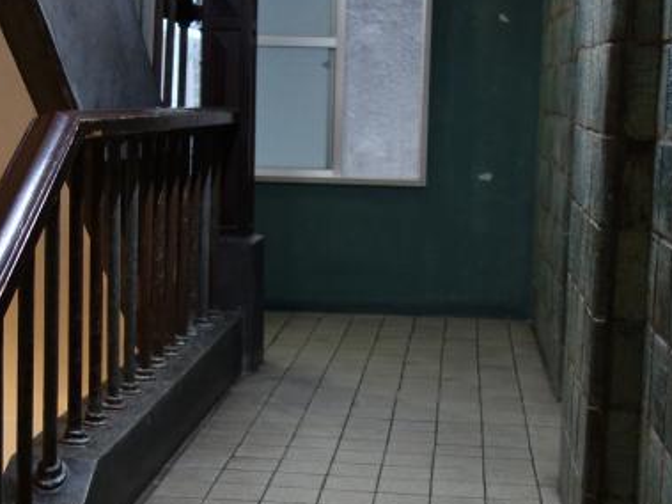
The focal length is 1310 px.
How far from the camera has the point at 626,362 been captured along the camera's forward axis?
2637 millimetres

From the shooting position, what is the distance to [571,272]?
3384 mm

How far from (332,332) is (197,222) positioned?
5.43 ft

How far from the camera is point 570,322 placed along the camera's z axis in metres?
3.33

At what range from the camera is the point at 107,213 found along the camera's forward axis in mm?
3037

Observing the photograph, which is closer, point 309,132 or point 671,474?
point 671,474

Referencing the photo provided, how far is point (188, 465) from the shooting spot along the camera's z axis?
3456mm

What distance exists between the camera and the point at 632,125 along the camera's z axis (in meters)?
2.54

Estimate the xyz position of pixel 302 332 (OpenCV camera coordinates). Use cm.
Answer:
(-15, 35, 567)

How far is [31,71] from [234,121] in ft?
4.46

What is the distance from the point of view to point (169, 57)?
456cm

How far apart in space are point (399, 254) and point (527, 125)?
2.82ft

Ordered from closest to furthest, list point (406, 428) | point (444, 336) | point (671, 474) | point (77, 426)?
point (671, 474) < point (77, 426) < point (406, 428) < point (444, 336)

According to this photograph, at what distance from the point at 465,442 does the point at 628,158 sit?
158cm

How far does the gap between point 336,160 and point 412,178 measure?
39cm

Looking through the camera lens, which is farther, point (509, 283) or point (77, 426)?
point (509, 283)

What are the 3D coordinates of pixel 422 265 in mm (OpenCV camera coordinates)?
(418, 65, 6305)

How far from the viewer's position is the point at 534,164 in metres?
6.17

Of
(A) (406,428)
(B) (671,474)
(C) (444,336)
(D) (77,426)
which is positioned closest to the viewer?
(B) (671,474)

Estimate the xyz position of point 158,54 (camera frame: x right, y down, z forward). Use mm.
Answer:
(-594, -661, 4375)

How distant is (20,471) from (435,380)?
8.14 feet

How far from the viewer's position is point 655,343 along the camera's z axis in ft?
8.01
